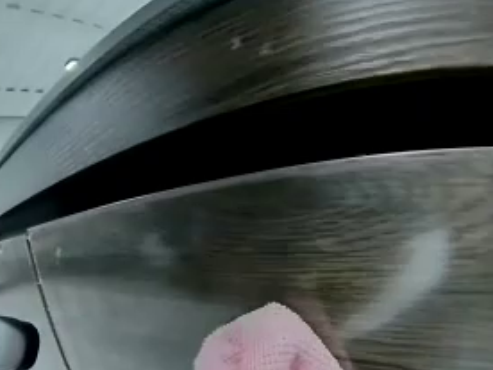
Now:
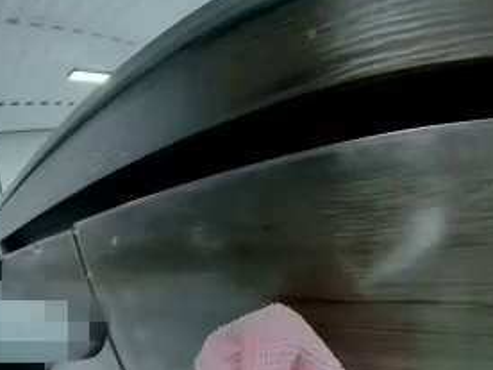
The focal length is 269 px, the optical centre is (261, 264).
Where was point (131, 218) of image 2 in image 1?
[78, 230]
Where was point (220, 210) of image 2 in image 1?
[159, 231]
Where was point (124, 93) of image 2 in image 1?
[75, 94]
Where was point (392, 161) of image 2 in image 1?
[349, 191]
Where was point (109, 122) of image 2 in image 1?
[61, 124]
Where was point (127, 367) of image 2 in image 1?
out of view
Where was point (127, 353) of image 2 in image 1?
[81, 365]
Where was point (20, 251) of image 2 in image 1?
out of view
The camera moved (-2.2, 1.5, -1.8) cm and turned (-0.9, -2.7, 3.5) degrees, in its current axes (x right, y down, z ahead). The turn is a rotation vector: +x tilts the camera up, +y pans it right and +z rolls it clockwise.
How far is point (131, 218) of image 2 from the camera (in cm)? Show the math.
Same point in image 1: (78, 230)
Lens distortion: too large to triangulate
Estimated depth ≈ 18.8 cm
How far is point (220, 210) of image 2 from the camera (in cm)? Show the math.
Same point in image 1: (159, 231)
Lens distortion: small
Without the rotation = (159, 231) rotated by (0.9, 2.7, -3.5) degrees = (171, 233)
Parallax in x = 171 - 220 = -49 px
Pixels from centre = 171 - 261 = -90 px
Depth = (focal length * move right - pixels from centre * move ahead) / parallax = (269 * (-2.2) - (-90) * (-1.8)) / (-49) = (-591.8 - 162) / (-49) = -753.8 / (-49) = 15.4 cm
